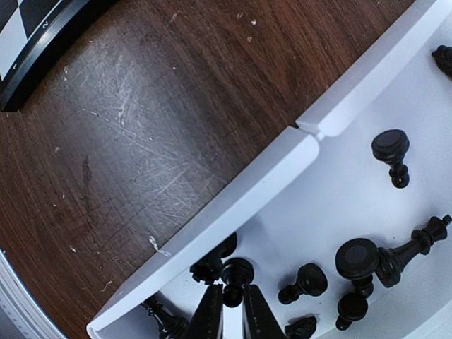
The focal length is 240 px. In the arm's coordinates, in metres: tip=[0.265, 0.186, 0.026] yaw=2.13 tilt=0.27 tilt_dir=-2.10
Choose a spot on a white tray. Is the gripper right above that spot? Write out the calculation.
White tray: at (247, 191)
Going straight down, the gripper lands at: (233, 296)
Offset right in the picture ≈ 0.006 m
Offset up in the picture ≈ 0.054 m
Picture right, in the arm's axes = (cos(yaw), sin(yaw)) = (cos(2.13), sin(2.13)) = (-0.531, 0.848)
Picture up, in the arm's axes = (-sin(yaw), cos(yaw)) = (-0.848, -0.531)
Move = offset right × picture right + offset up × picture up = 0.006 × (-0.531, 0.848) + 0.054 × (-0.848, -0.531) = (-0.049, -0.024) m
Target = tip + move = (0.265, 0.186) + (-0.049, -0.024) = (0.216, 0.162) m
Length of the move = √((-0.049)² + (-0.024)²) = 0.055 m
Lined up (within 0.02 m)? 0.055 ≥ 0.02, so no
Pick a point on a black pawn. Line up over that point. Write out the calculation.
Black pawn: at (237, 272)
Going straight down, the gripper lands at: (233, 296)
Offset right in the picture ≈ 0.001 m
Offset up in the picture ≈ 0.007 m
Picture right, in the arm's axes = (cos(yaw), sin(yaw)) = (cos(2.13), sin(2.13)) = (-0.531, 0.848)
Picture up, in the arm's axes = (-sin(yaw), cos(yaw)) = (-0.848, -0.531)
Move = offset right × picture right + offset up × picture up = 0.001 × (-0.531, 0.848) + 0.007 × (-0.848, -0.531) = (-0.006, -0.003) m
Target = tip + move = (0.265, 0.186) + (-0.006, -0.003) = (0.259, 0.183) m
Length of the move = √((-0.006)² + (-0.003)²) = 0.007 m
Lined up before moving (within 0.02 m)? 0.007 < 0.02, so yes
